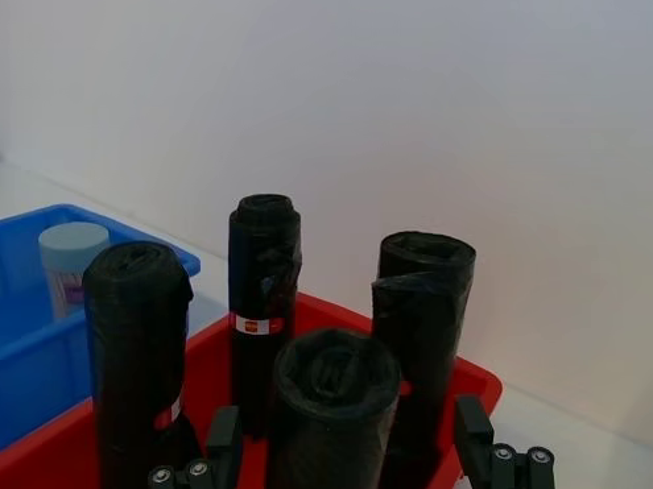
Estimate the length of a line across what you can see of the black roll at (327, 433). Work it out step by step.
Actual size ≈ 3.7 cm
Edge pixels: (271, 429), (386, 439)
Apparent size = √((386 − 271)² + (439 − 429)²) = 115 px
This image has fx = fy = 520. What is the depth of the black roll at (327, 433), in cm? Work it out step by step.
Depth = focal length × actual size ÷ apparent size = 520 × 3.7 ÷ 115 = 16.7 cm
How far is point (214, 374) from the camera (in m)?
0.34
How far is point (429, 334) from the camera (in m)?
0.25
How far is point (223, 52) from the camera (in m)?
0.47
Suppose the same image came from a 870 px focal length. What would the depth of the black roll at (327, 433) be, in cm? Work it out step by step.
Depth = focal length × actual size ÷ apparent size = 870 × 3.7 ÷ 115 = 28.0 cm
